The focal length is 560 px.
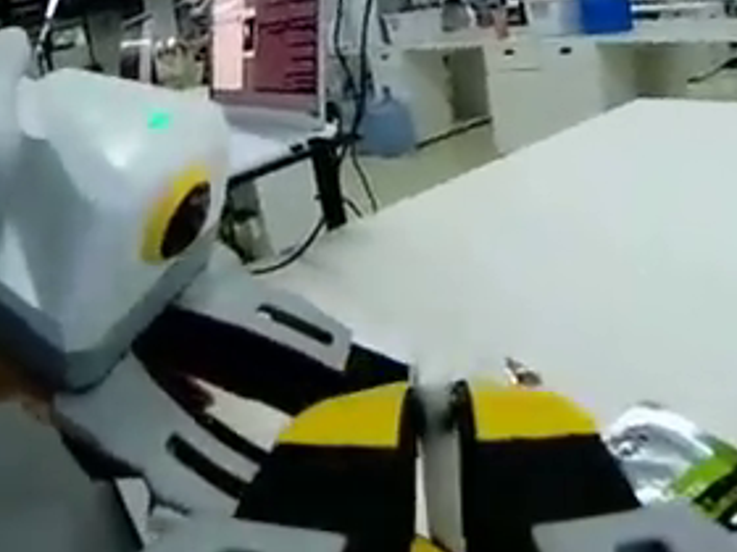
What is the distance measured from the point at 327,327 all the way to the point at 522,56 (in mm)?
2974

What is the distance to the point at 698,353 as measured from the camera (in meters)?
0.342

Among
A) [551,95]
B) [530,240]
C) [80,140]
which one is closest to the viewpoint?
[80,140]

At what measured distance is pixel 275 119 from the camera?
69.5 centimetres

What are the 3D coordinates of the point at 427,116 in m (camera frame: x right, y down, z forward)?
(0.418, -1.135, 3.826)

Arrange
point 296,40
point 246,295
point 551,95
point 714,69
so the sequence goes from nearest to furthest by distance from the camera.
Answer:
point 246,295
point 296,40
point 551,95
point 714,69

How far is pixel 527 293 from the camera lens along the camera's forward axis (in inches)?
18.87

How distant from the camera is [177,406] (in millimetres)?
148

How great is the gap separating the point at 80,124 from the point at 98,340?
0.051 meters

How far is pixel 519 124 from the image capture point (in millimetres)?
3003

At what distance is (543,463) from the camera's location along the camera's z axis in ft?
0.268

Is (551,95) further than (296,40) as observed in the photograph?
Yes

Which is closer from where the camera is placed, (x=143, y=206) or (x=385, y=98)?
(x=143, y=206)

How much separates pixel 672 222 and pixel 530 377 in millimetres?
284

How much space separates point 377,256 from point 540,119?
2570mm

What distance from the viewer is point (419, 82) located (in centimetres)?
370.5

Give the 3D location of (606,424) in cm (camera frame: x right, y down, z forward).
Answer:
(14.2, 9.9, 31.5)

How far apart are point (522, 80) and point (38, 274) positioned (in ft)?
10.113

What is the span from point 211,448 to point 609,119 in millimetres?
1019

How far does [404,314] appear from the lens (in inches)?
19.47

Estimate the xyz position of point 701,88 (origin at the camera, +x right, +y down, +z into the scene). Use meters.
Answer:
(2.562, -1.347, 3.525)

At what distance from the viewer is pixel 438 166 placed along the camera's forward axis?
3409 mm

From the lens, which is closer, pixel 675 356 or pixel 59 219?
pixel 59 219
